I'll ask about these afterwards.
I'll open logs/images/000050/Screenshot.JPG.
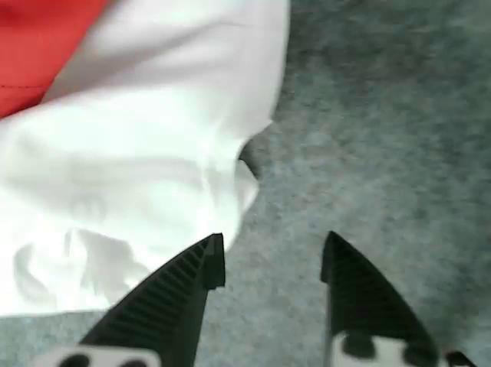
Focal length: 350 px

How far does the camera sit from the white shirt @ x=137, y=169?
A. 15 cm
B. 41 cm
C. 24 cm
A
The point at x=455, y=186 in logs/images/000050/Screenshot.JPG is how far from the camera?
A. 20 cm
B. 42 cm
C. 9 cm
A
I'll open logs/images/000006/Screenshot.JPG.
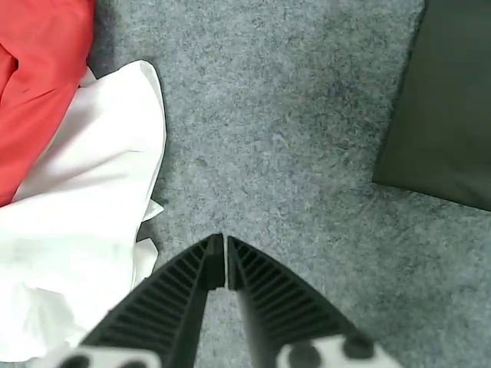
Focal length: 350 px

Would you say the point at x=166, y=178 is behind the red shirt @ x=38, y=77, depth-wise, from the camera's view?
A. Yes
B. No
A
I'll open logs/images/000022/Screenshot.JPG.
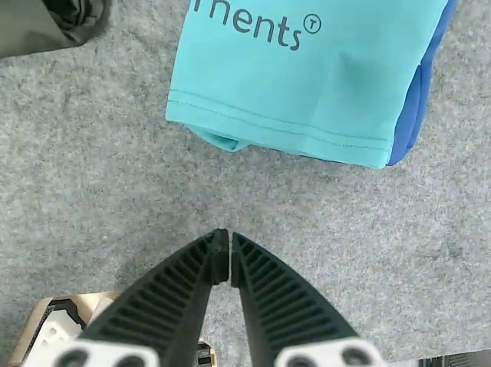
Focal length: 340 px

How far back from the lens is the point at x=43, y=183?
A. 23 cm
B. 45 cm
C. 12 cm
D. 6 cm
A
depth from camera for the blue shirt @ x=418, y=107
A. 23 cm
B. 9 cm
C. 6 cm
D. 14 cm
A
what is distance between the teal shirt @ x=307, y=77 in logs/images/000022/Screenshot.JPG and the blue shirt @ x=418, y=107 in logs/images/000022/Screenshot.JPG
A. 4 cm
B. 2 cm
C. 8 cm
C
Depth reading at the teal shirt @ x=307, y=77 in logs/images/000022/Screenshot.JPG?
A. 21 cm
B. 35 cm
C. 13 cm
A
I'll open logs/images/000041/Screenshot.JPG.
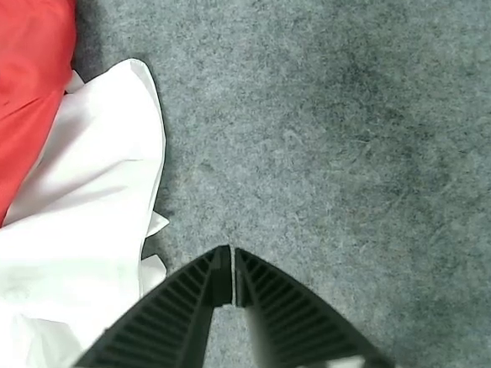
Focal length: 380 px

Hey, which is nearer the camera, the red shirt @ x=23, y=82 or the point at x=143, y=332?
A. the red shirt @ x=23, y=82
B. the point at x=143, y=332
B
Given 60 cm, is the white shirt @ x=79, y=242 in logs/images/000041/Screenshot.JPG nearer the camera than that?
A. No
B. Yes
B
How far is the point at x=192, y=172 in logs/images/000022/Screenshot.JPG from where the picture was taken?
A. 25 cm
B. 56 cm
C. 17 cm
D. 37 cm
A
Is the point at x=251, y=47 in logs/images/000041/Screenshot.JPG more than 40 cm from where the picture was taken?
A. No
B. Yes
A
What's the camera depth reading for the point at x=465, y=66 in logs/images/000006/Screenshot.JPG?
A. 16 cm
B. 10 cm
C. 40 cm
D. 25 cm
D
